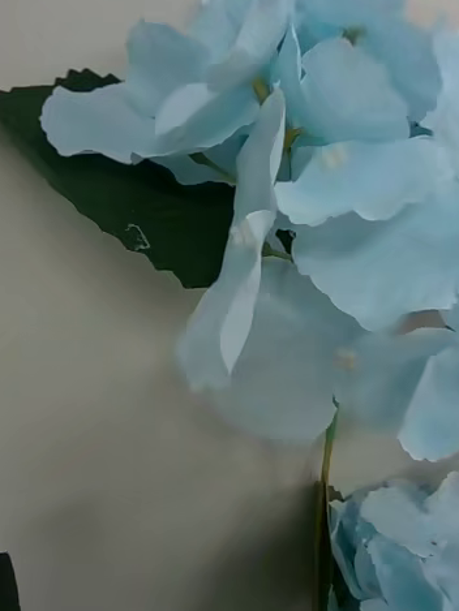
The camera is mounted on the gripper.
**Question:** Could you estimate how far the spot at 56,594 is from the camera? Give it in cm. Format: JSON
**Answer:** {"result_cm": 16.6}

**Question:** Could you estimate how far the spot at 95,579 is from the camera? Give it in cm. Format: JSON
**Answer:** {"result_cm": 17.2}

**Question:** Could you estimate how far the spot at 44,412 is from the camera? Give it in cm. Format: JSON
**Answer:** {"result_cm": 15.9}

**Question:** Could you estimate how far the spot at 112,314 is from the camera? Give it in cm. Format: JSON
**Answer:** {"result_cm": 16.7}

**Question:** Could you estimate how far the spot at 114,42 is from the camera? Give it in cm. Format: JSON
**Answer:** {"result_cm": 15.9}

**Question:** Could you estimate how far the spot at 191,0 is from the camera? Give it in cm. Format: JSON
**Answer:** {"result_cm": 17.1}

